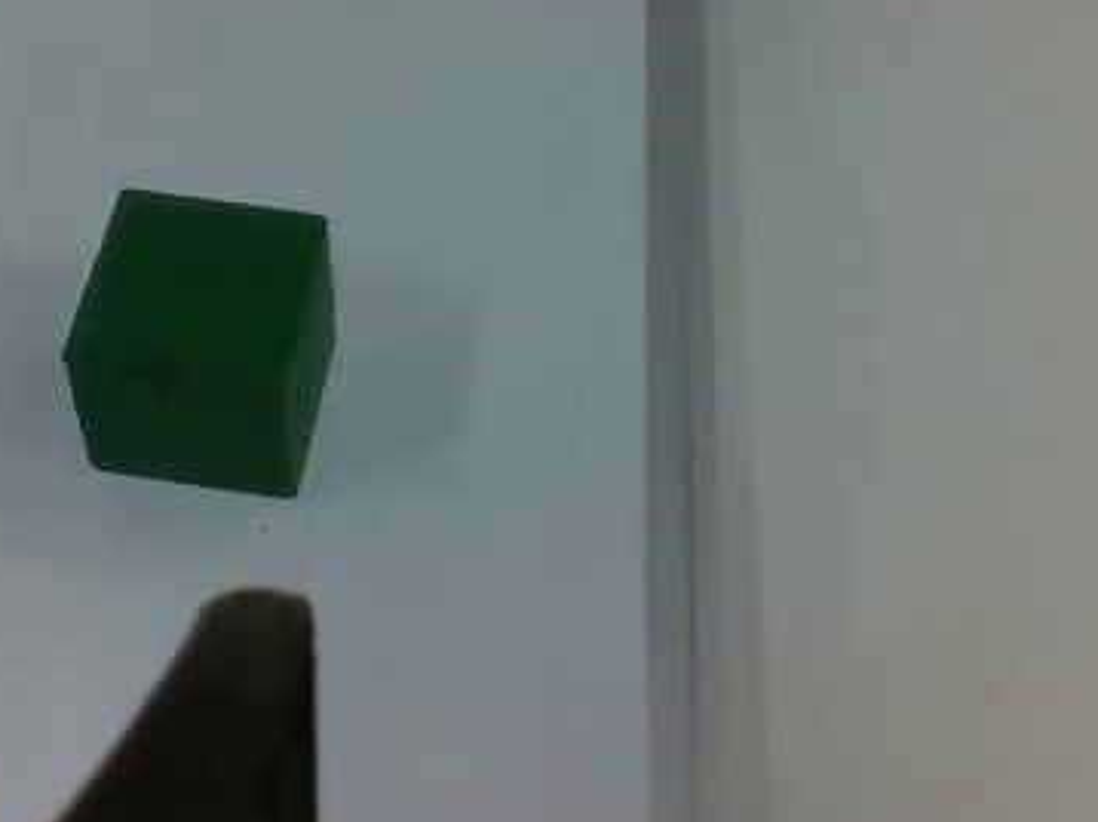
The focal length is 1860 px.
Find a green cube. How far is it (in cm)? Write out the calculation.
Position in the image: (200, 335)
Endpoints: (180, 479), (219, 202)
Span in the image = sqrt((219 - 180)**2 + (479 - 202)**2) = 280 px
Physical span ~ 6.4 cm
Distance from the camera = focal length * physical span / span in the image = 1860 * 6.4 / 280 = 42.5 cm
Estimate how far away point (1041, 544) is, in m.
0.419
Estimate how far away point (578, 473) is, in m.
0.433
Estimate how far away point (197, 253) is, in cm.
41.4
